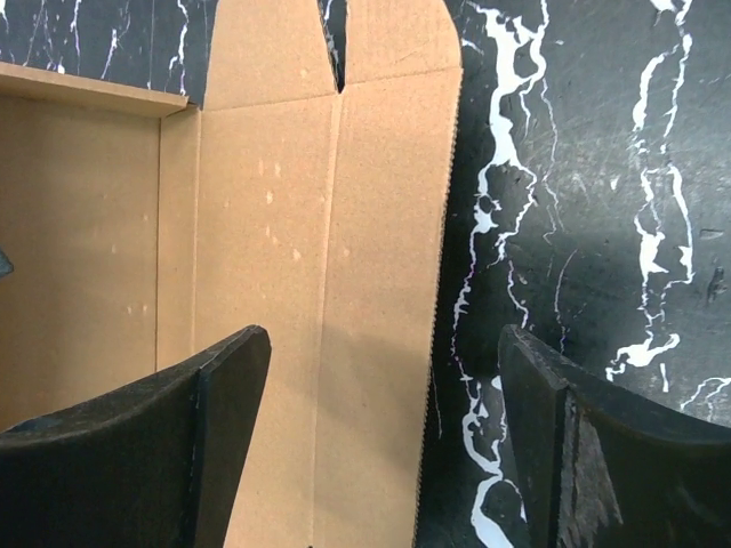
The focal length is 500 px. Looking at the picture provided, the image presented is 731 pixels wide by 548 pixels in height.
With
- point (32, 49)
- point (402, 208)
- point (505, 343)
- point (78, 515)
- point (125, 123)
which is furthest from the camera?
point (32, 49)

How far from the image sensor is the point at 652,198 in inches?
6.98

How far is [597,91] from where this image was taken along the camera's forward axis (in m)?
0.182

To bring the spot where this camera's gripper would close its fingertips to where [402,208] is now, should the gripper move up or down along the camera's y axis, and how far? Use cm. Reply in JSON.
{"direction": "up", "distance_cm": 4.2}

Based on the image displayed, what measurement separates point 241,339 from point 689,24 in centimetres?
18.6

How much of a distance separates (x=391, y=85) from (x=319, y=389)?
0.120m

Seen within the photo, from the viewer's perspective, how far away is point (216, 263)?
0.820ft

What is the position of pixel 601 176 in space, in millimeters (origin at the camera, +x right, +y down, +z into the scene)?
(91, -38, 184)

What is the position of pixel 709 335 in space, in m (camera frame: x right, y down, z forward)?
(0.128, 0.023, 0.173)

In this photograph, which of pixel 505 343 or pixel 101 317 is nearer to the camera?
pixel 505 343

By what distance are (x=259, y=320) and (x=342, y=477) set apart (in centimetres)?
7.8

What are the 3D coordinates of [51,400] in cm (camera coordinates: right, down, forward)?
(-14.8, 6.0, 24.5)

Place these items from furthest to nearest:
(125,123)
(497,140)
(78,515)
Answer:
1. (125,123)
2. (497,140)
3. (78,515)

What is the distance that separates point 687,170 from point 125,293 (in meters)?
0.268

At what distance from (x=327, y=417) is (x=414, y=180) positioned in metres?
0.098

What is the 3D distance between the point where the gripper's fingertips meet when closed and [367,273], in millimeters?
39

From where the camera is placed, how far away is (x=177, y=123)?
25.9cm

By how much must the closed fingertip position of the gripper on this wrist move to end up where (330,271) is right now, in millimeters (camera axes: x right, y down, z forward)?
(-18, -20, 47)

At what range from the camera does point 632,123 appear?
17.8 centimetres

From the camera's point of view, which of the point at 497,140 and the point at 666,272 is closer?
the point at 666,272

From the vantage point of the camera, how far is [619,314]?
0.185 metres

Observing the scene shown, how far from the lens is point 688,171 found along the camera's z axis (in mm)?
171

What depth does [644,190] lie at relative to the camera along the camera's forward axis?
17.8 cm

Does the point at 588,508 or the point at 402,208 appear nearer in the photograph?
the point at 588,508

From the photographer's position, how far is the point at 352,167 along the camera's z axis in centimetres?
18.7

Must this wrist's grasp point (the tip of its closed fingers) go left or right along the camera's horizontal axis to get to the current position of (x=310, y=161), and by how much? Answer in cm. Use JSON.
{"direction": "left", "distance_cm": 2.7}
